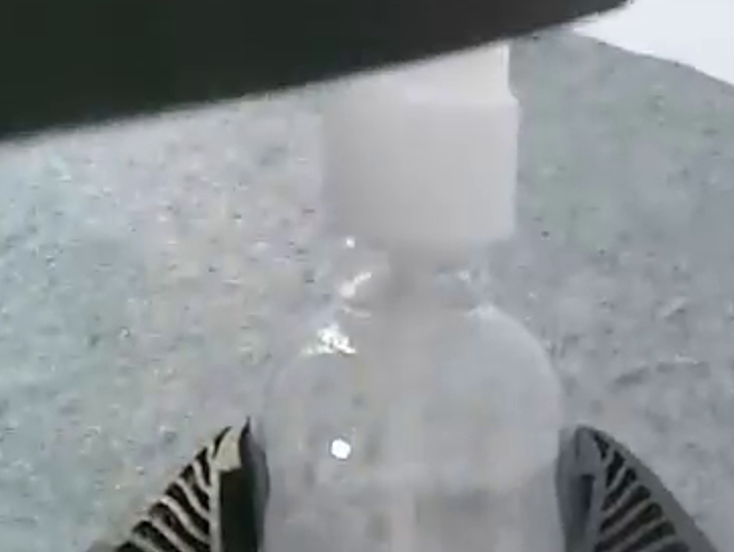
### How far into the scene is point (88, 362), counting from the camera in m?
0.350 m

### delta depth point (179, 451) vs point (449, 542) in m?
0.195 m

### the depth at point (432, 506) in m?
0.118 m

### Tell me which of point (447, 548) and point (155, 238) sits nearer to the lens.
point (447, 548)

